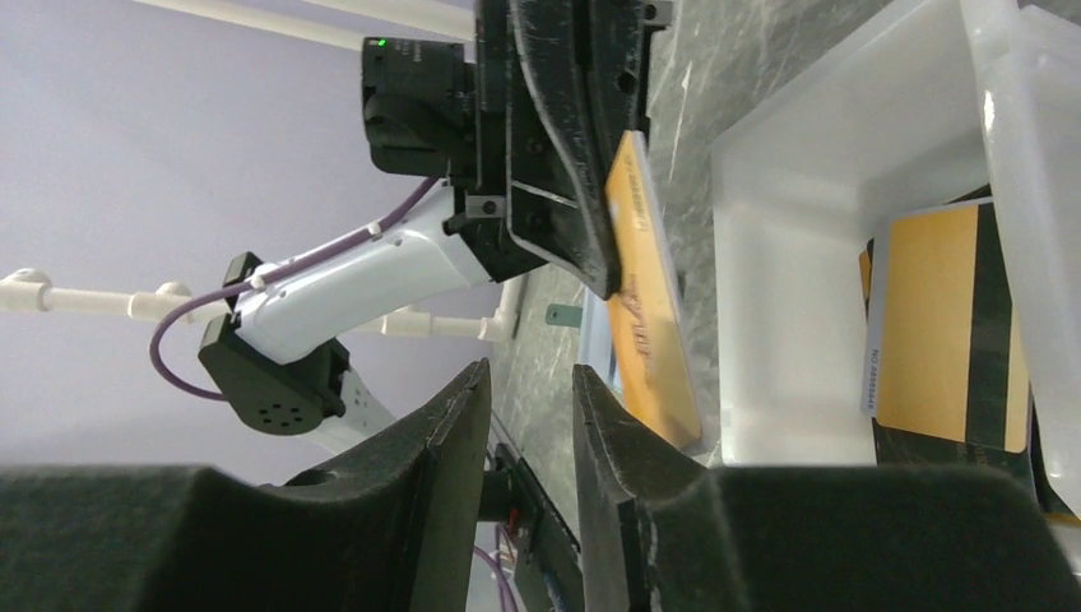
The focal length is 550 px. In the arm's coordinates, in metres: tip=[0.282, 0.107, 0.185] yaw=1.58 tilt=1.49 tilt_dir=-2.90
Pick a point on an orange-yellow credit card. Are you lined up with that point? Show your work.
Orange-yellow credit card: at (643, 306)
Going straight down, the gripper lands at: (947, 423)
Gap right in the picture ≈ 0.013 m (measured parallel to the ground, though from here the point appears left of the landing spot)
Gap up in the picture ≈ 0.018 m
Picture right, in the arm's axes = (cos(yaw), sin(yaw)) = (cos(1.58), sin(1.58)) = (-0.009, 1.000)
Picture up, in the arm's axes = (-sin(yaw), cos(yaw)) = (-1.000, -0.009)
Move = gap right × picture right + gap up × picture up = 0.013 × (-0.009, 1.000) + 0.018 × (-1.000, -0.009) = (-0.018, 0.013) m
Target = tip + move = (0.282, 0.107) + (-0.018, 0.013) = (0.264, 0.120) m
Length of the move = √((-0.018)² + 0.013²) = 0.022 m
Lined up (within 0.02 m)? 0.022 ≥ 0.02, so no
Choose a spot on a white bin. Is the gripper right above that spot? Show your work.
White bin: at (932, 109)
Going straight down, the gripper lands at: (947, 423)
Gap right in the picture ≈ 0.043 m (measured parallel to the ground, though from here the point appears left of the landing spot)
Gap up in the picture ≈ 0.105 m
Picture right, in the arm's axes = (cos(yaw), sin(yaw)) = (cos(1.58), sin(1.58)) = (-0.009, 1.000)
Picture up, in the arm's axes = (-sin(yaw), cos(yaw)) = (-1.000, -0.009)
Move = gap right × picture right + gap up × picture up = 0.043 × (-0.009, 1.000) + 0.105 × (-1.000, -0.009) = (-0.105, 0.042) m
Target = tip + move = (0.282, 0.107) + (-0.105, 0.042) = (0.177, 0.149) m
Length of the move = √((-0.105)² + 0.042²) = 0.113 m
Lined up (within 0.02 m)? 0.113 ≥ 0.02, so no
